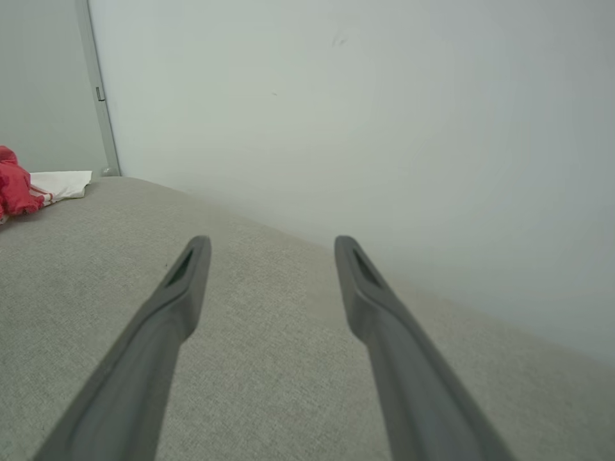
How far is the surface at (x=284, y=96) away from the surface at (x=602, y=406)? -> 0.546 m
Depth reading at the surface at (x=72, y=238)? -> 0.352 m
How much distance separates the camera from the surface at (x=320, y=417)? -> 0.217 m
